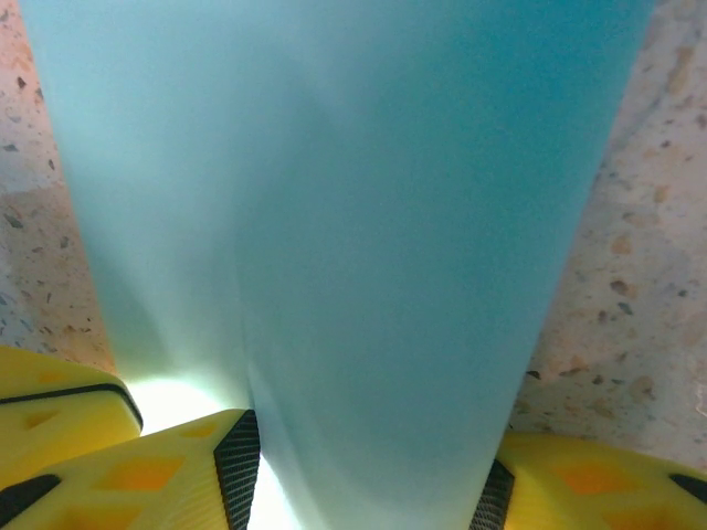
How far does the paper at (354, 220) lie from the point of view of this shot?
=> Close to 6.7 centimetres.
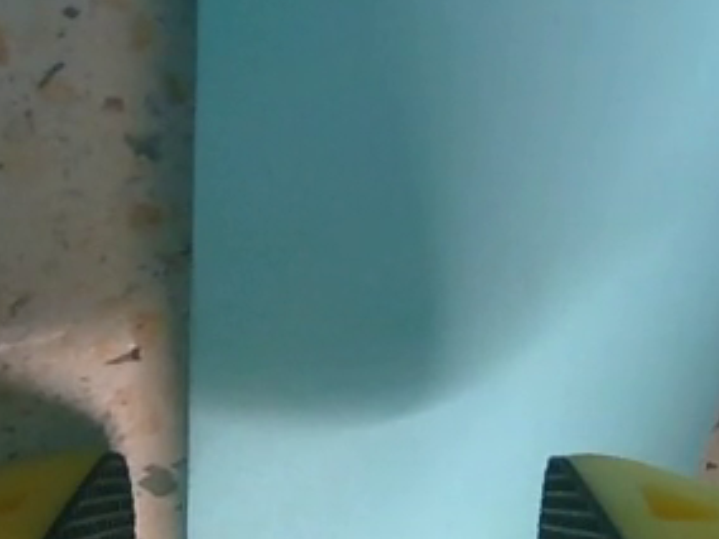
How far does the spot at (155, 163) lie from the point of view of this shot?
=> Close to 8.1 centimetres.
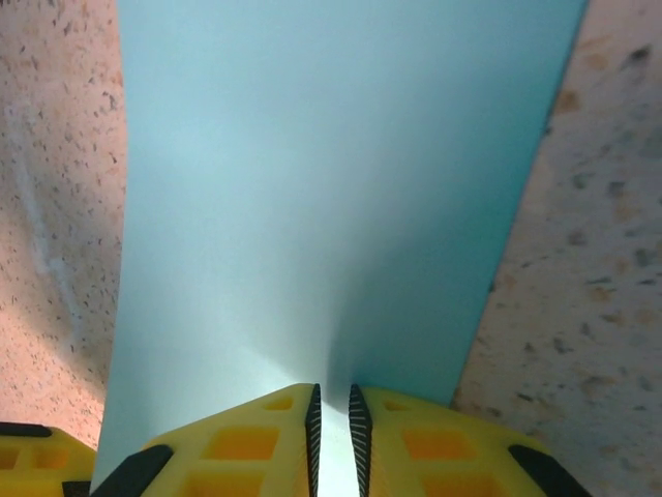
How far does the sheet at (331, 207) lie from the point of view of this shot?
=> Close to 8.0 centimetres.
